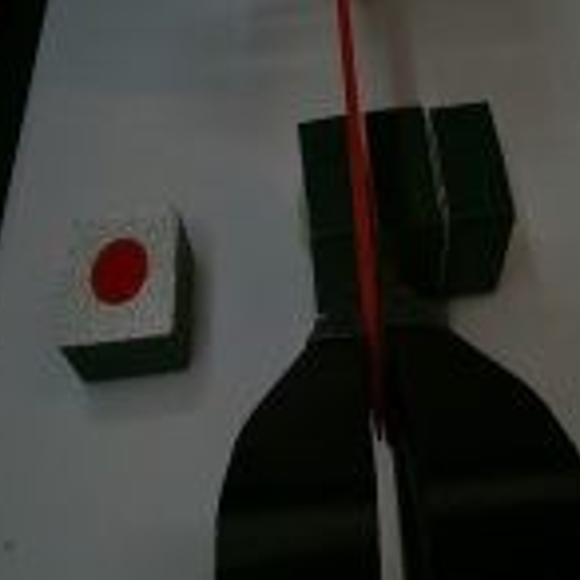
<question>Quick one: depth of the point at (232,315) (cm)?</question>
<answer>21.3 cm</answer>
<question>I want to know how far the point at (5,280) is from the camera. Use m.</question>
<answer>0.234 m</answer>
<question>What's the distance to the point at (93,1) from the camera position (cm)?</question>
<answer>28.7 cm</answer>
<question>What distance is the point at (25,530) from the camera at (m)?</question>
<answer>0.197 m</answer>
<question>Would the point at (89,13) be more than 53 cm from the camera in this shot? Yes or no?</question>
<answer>no</answer>
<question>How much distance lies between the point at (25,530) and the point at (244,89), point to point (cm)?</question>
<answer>14.3 cm</answer>
